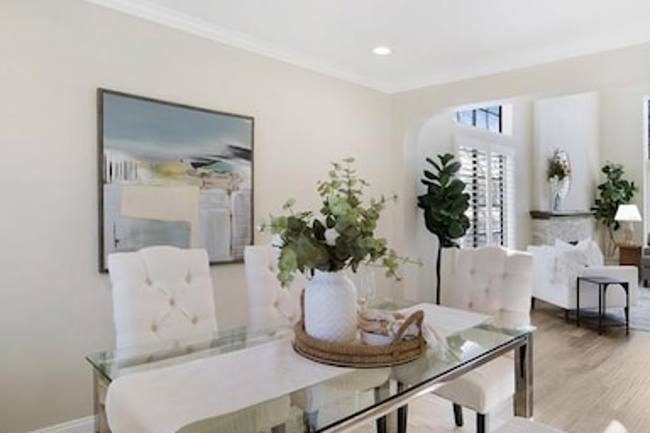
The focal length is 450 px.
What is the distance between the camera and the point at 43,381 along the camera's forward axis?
253 cm

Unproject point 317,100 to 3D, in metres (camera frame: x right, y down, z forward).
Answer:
(-0.05, -0.99, 3.81)

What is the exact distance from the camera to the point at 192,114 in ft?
9.79

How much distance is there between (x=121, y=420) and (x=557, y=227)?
24.0 ft

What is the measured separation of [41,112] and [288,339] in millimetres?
1778

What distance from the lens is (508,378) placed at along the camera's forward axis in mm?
2248

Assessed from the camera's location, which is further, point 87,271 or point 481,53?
point 481,53

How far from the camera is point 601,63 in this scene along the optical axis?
3.06 m

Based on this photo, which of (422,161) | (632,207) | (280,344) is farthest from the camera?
(632,207)

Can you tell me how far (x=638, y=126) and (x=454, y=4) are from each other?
25.4 feet

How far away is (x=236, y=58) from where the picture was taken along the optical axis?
128 inches

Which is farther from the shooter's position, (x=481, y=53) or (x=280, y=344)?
(x=481, y=53)

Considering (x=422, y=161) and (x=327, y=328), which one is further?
(x=422, y=161)

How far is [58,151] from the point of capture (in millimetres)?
2519

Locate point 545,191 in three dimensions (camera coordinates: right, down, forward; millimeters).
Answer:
(3732, -416, 7323)

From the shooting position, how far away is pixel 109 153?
8.74ft

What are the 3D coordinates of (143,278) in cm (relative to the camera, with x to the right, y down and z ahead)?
(-84, 29, 216)

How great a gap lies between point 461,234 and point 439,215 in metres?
0.31

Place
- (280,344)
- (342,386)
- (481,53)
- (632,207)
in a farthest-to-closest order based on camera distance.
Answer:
1. (632,207)
2. (481,53)
3. (280,344)
4. (342,386)

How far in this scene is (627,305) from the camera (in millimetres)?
4708

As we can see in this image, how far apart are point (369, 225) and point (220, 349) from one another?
2.69ft

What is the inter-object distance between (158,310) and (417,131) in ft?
10.2

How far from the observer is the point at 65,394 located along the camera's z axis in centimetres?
262
